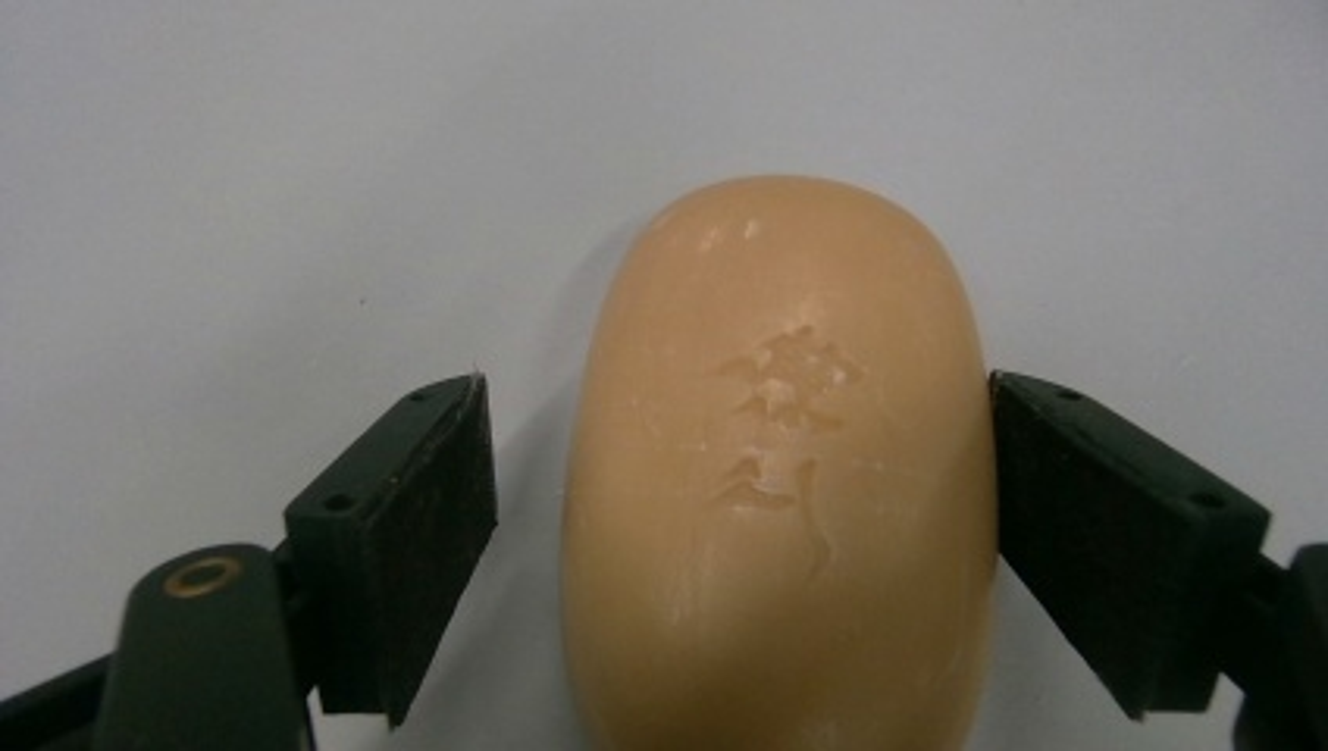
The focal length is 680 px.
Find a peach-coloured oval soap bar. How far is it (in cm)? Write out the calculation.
Position in the image: (781, 517)
Edge pixels: (571, 464), (991, 464)
Span in the image = 991 - 571 = 420 px
Actual span: about 5.3 cm
Depth = focal length * actual span / span in the image = 680 * 5.3 / 420 = 8.6 cm
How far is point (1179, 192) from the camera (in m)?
0.121
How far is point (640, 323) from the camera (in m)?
0.094
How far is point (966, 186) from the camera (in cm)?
12.4
